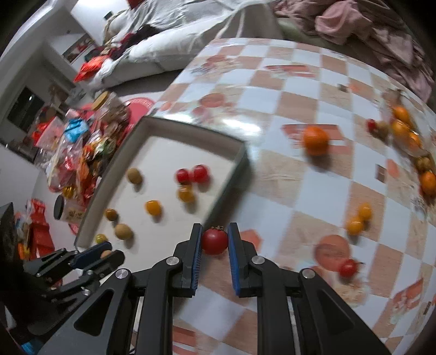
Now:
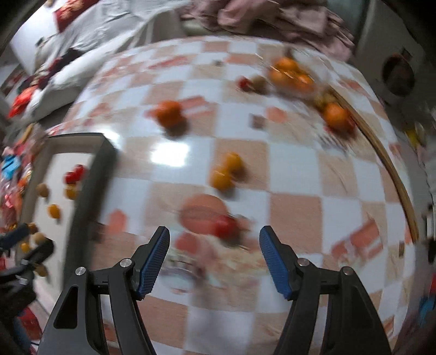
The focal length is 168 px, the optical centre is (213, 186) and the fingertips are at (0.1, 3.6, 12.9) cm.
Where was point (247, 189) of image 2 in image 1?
[366, 237]
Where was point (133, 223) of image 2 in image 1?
[267, 247]
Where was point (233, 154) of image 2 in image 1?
[366, 204]
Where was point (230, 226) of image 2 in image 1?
[351, 268]
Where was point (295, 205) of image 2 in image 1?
[388, 256]
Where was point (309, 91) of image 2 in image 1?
[417, 151]
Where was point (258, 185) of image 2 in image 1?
[373, 235]
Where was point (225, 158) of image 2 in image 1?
[357, 204]
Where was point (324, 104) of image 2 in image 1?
[423, 167]
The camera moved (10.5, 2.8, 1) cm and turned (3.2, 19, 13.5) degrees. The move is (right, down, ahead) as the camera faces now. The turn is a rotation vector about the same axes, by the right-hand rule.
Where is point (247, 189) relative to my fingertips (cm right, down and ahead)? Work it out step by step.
Same point in image 1: (366, 237)
Lens distortion: too large to triangulate
Depth by eye: about 17.1 cm
Right of the camera = (x - centre x) * depth / focal length = (247 - 213) * 17.1 / 168 = 3.5 cm
Down from the camera = (y - centre y) * depth / focal length = (189 - 186) * 17.1 / 168 = 0.3 cm
Offset = (right, down, depth) - fingertips = (3.5, 0.3, 17.1) - (0.1, 3.6, 12.9) = (3.4, -3.3, 4.2) cm
Between the fingers? no
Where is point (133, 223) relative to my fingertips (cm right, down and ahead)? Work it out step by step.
Same point in image 1: (267, 247)
Lens distortion: too large to triangulate
Depth by eye: about 16.7 cm
Right of the camera: about -8.8 cm
Down from the camera: about 4.1 cm
Offset = (right, down, depth) - fingertips = (-8.8, 4.1, 16.7) - (0.1, 3.6, 12.9) = (-8.9, 0.5, 3.8) cm
Between the fingers? no
